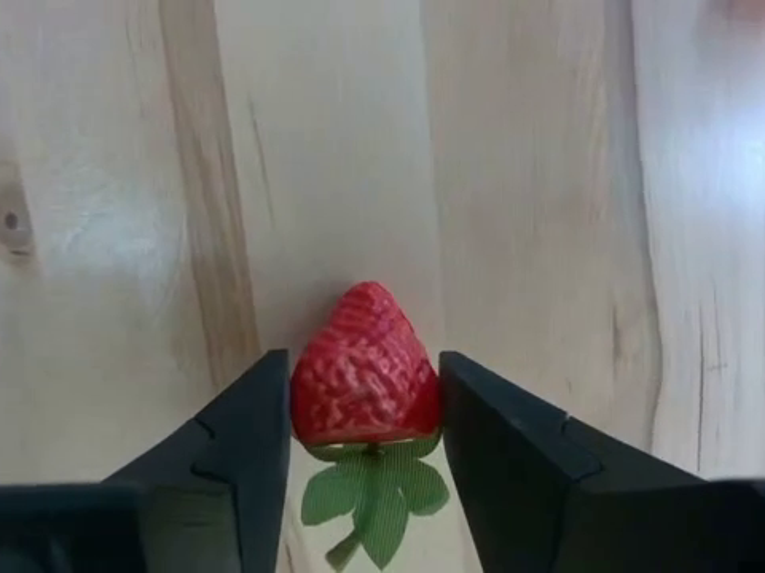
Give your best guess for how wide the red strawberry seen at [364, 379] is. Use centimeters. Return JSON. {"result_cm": 2.5}
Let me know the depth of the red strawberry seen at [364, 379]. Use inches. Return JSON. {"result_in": 3.7}
